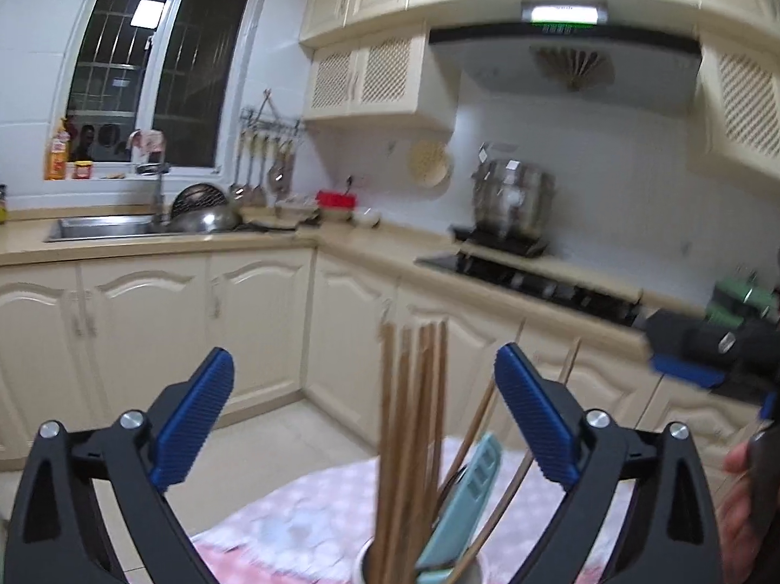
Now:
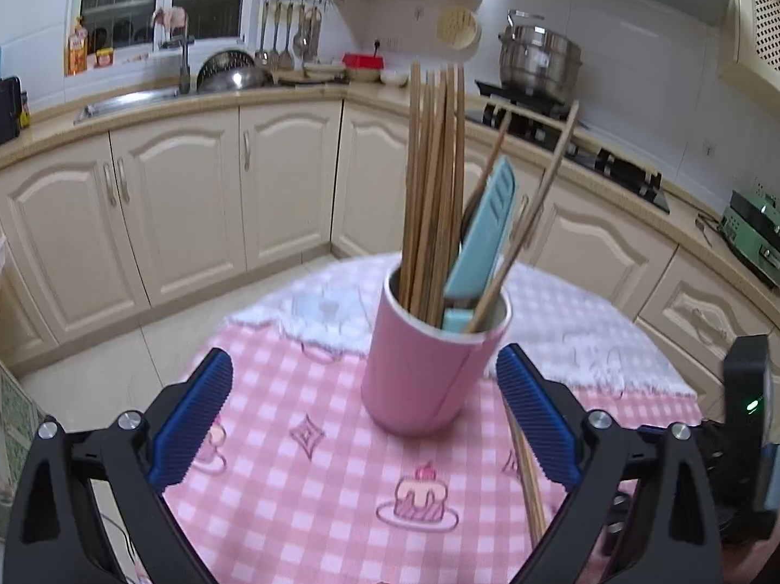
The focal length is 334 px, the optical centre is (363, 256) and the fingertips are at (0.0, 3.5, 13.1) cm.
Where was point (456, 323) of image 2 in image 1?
out of view
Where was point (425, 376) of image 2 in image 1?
out of view
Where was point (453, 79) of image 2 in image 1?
[434, 341]
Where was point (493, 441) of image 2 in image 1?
out of view
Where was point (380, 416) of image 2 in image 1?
out of view
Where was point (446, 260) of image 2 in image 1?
[420, 537]
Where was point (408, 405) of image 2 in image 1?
out of view
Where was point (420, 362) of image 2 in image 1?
out of view
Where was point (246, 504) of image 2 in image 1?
out of view
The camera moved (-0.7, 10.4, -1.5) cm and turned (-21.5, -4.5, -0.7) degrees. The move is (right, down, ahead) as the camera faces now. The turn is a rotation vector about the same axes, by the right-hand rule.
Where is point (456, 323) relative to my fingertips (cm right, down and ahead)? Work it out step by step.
Same point in image 1: out of view, so can't triangulate
Estimated depth: about 21.0 cm
Right of the camera: about 6.0 cm
Down from the camera: about 4.4 cm
Offset = (right, down, depth) - fingertips = (6.0, 4.4, 21.0) - (0.0, 3.5, 13.1) = (6.0, 0.9, 7.9) cm
Would closing now pinch that exact spot? no
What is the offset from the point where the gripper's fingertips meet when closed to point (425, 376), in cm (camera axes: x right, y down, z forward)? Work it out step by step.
Same point in image 1: out of view, so can't triangulate
Estimated depth: about 18.0 cm
Right of the camera: about 3.5 cm
Down from the camera: about 6.9 cm
Offset = (right, down, depth) - fingertips = (3.5, 6.9, 18.0) - (0.0, 3.5, 13.1) = (3.5, 3.4, 4.9) cm
Would closing now pinch that exact spot? no
